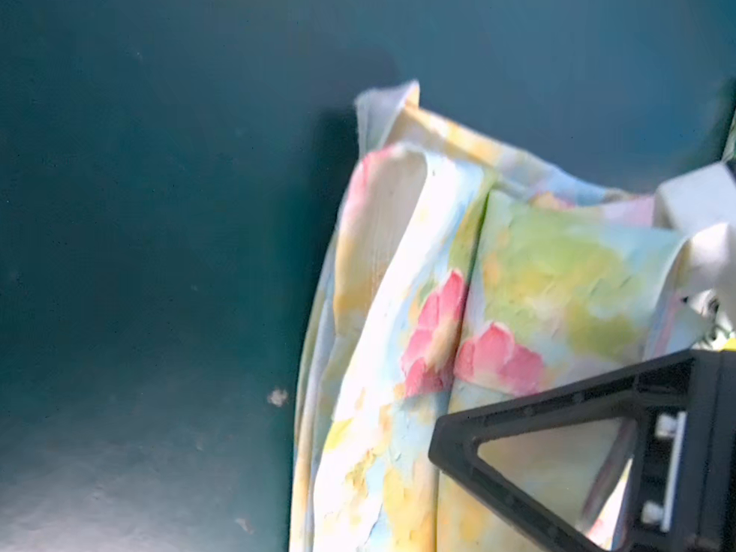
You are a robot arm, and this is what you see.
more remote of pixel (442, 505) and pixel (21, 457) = Pixel (442, 505)
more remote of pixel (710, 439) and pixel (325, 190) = Pixel (325, 190)
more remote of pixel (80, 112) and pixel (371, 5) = Pixel (371, 5)
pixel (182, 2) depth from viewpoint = 0.14 metres
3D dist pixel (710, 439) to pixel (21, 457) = 0.16 metres
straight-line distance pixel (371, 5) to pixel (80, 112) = 0.09 metres
